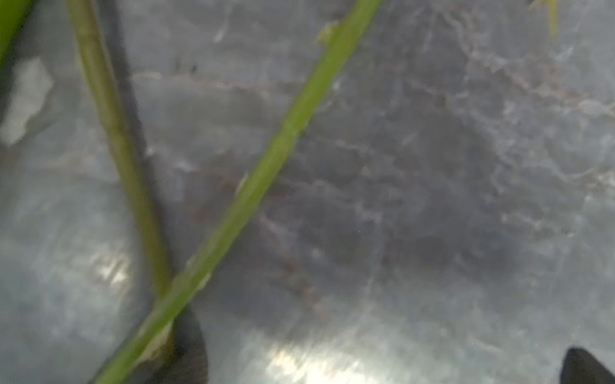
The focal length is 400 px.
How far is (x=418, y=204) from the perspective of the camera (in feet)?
0.34

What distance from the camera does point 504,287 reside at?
11.0 centimetres

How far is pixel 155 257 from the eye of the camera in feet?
0.33

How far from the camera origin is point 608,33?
0.10m

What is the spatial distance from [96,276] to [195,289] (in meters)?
0.02

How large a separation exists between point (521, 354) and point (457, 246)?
0.130ft

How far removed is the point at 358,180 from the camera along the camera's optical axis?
100mm

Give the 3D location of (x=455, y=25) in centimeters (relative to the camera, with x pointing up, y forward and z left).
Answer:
(3.8, 9.2, -3.7)

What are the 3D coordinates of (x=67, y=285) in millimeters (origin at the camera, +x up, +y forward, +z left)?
(-18, 101, 51)

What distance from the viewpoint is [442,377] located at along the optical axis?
0.12m

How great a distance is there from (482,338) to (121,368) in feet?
0.30

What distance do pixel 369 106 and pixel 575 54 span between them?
0.191ft

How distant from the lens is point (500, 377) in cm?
11.7

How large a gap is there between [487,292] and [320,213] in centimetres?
5.2

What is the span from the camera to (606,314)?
0.12 metres

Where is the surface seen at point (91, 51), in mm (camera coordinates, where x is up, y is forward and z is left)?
(27, 89, 43)

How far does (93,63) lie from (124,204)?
0.03 m

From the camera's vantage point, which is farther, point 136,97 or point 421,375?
point 421,375

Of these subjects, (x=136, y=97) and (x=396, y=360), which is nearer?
(x=136, y=97)

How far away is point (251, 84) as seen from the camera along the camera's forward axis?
0.304ft
